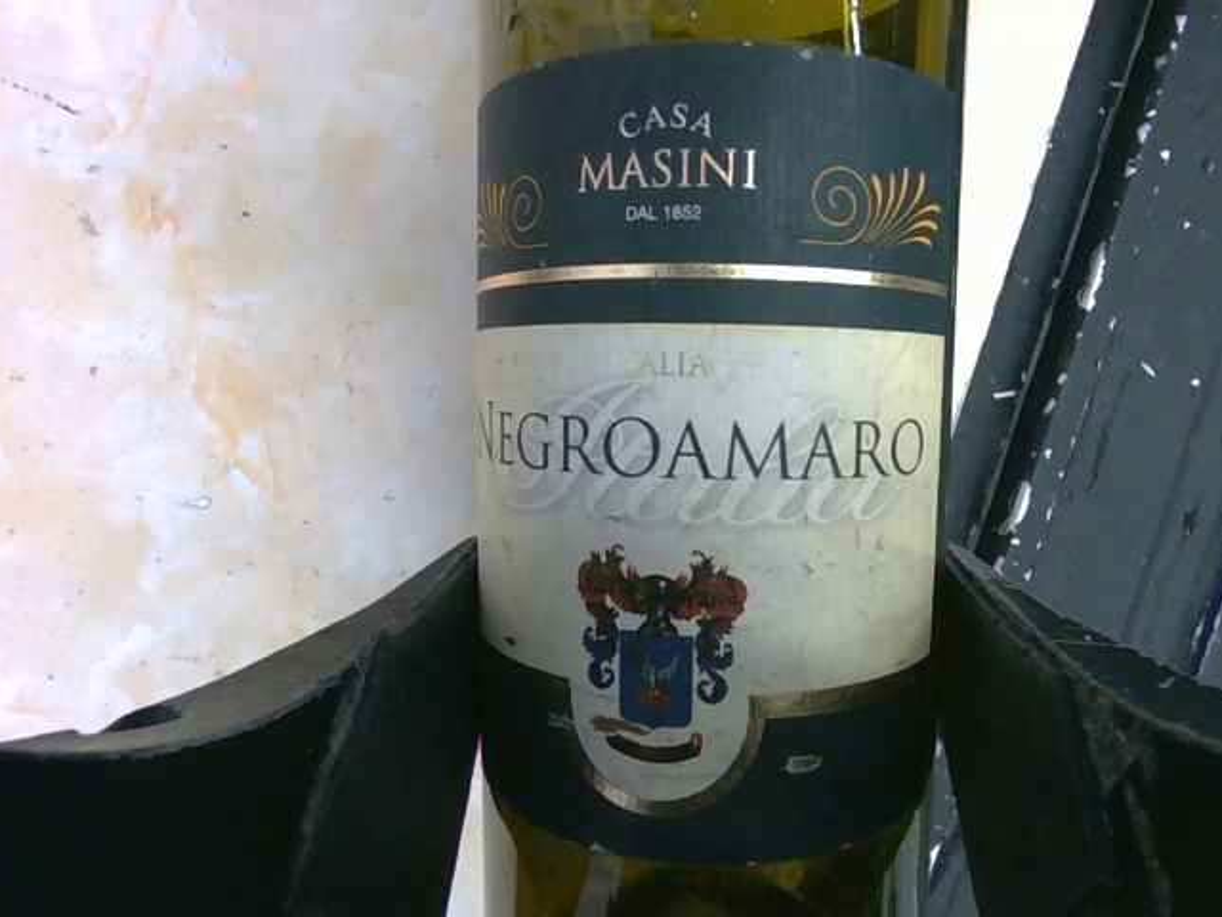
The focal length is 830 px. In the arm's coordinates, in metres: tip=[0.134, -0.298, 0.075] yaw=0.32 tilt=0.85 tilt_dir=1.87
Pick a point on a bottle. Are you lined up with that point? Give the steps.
Bottle: at (720, 153)
Going straight down, the gripper lands at: (714, 565)
Error right in the image ≈ -0.001 m
Error up in the image ≈ 0.056 m
Image right, in the arm's axes = (cos(yaw), sin(yaw)) = (cos(0.32), sin(0.32)) = (0.949, 0.315)
Image up, in the arm's axes = (-sin(yaw), cos(yaw)) = (-0.315, 0.949)
Move = error right * image right + error up * image up = -0.001 * (0.949, 0.315) + 0.056 * (-0.315, 0.949) = (-0.019, 0.053) m
New position = tip + move = (0.134, -0.298) + (-0.019, 0.053) = (0.115, -0.245) m
Length of the move = sqrt((-0.019)^2 + 0.053^2) = 0.056 m
Lined up (within 0.02 m)? 0.056 >= 0.02, so no
